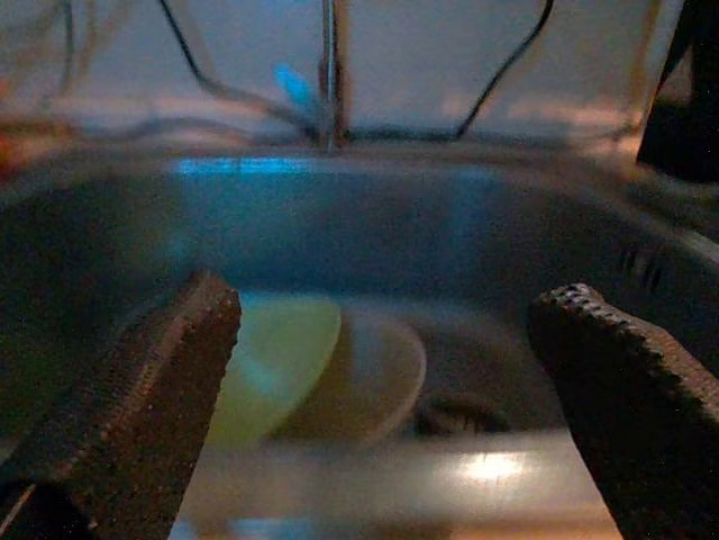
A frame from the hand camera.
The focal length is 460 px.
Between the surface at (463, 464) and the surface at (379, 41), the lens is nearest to the surface at (463, 464).
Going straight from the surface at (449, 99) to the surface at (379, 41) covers 102 mm.
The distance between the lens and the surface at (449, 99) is 512 mm.
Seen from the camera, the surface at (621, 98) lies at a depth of 518 mm.
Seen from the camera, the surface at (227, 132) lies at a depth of 500 mm.
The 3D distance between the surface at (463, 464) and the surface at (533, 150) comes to 456 mm.
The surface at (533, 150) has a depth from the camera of 499 mm.
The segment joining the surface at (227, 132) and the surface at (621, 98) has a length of 454 mm.
